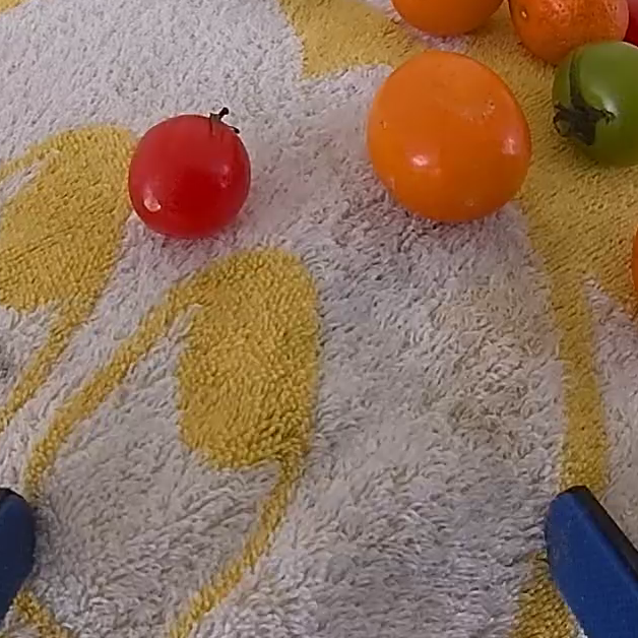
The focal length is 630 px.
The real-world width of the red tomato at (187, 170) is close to 2.6 cm.
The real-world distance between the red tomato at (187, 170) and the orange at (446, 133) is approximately 5.4 cm.
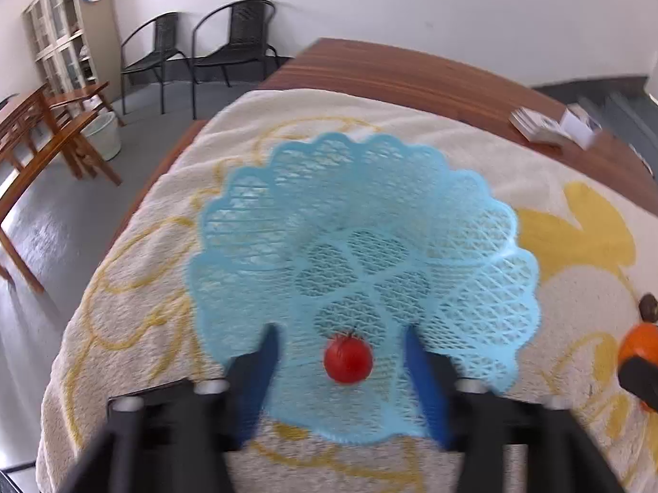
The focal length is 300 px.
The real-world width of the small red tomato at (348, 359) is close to 2.7 cm.
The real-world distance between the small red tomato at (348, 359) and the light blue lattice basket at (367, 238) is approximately 10.3 cm.
